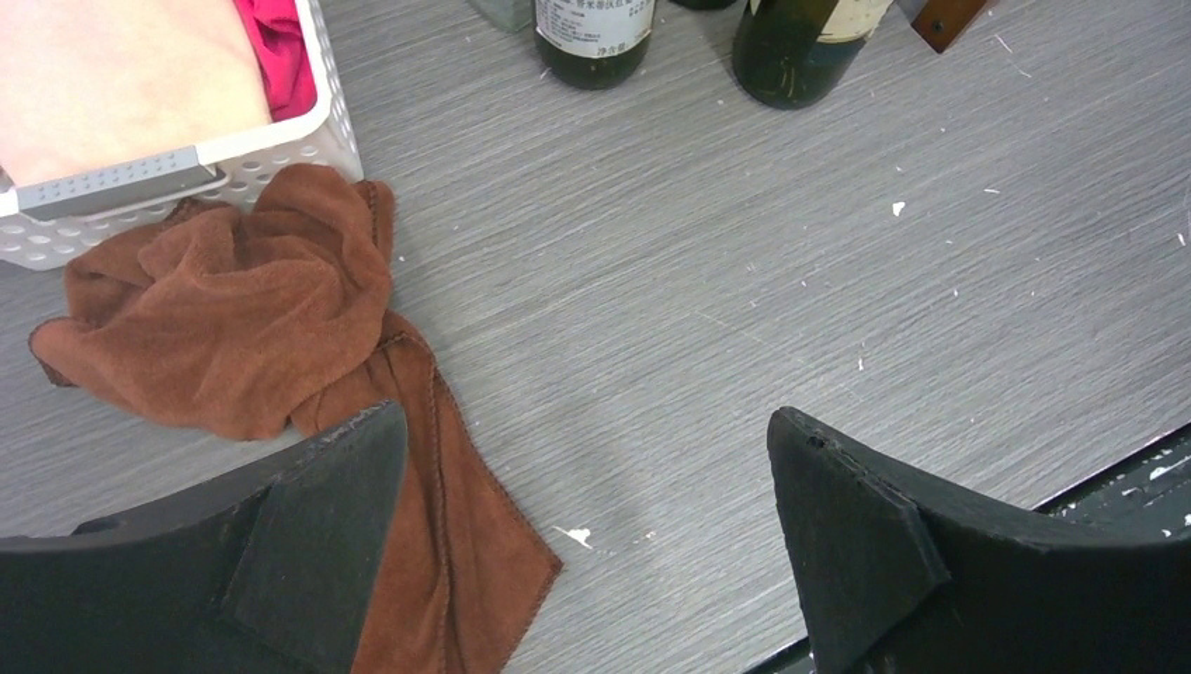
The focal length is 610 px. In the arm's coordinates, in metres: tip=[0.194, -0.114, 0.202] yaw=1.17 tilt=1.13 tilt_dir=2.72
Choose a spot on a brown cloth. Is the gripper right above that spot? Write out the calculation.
Brown cloth: at (233, 333)
Spot straight below the gripper: (574, 462)
Gap right in the picture ≈ -0.163 m
Gap up in the picture ≈ 0.056 m
Picture right, in the arm's axes = (cos(yaw), sin(yaw)) = (cos(1.17), sin(1.17)) = (0.390, 0.921)
Picture up, in the arm's axes = (-sin(yaw), cos(yaw)) = (-0.921, 0.390)
Move = gap right * picture right + gap up * picture up = -0.163 * (0.390, 0.921) + 0.056 * (-0.921, 0.390) = (-0.115, -0.128) m
Target = tip + move = (0.194, -0.114) + (-0.115, -0.128) = (0.079, -0.242) m
Length of the move = sqrt((-0.115)^2 + (-0.128)^2) = 0.172 m
Lined up (within 0.02 m)? 0.172 >= 0.02, so no
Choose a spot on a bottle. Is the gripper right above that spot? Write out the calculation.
Bottle: at (589, 31)
Spot straight below the gripper: (574, 462)
Gap right in the picture ≈ 0.005 m
Gap up in the picture ≈ 0.228 m
Picture right, in the arm's axes = (cos(yaw), sin(yaw)) = (cos(1.17), sin(1.17)) = (0.390, 0.921)
Picture up, in the arm's axes = (-sin(yaw), cos(yaw)) = (-0.921, 0.390)
Move = gap right * picture right + gap up * picture up = 0.005 * (0.390, 0.921) + 0.228 * (-0.921, 0.390) = (-0.208, 0.094) m
Target = tip + move = (0.194, -0.114) + (-0.208, 0.094) = (-0.014, -0.020) m
Length of the move = sqrt((-0.208)^2 + 0.094^2) = 0.228 m
Lined up (within 0.02 m)? 0.228 >= 0.02, so no
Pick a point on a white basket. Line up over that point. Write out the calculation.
White basket: at (63, 214)
Spot straight below the gripper: (574, 462)
Gap right in the picture ≈ -0.245 m
Gap up in the picture ≈ 0.112 m
Picture right, in the arm's axes = (cos(yaw), sin(yaw)) = (cos(1.17), sin(1.17)) = (0.390, 0.921)
Picture up, in the arm's axes = (-sin(yaw), cos(yaw)) = (-0.921, 0.390)
Move = gap right * picture right + gap up * picture up = -0.245 * (0.390, 0.921) + 0.112 * (-0.921, 0.390) = (-0.199, -0.182) m
Target = tip + move = (0.194, -0.114) + (-0.199, -0.182) = (-0.005, -0.296) m
Length of the move = sqrt((-0.199)^2 + (-0.182)^2) = 0.270 m
Lined up before moving (within 0.02 m)? 0.270 >= 0.02, so no
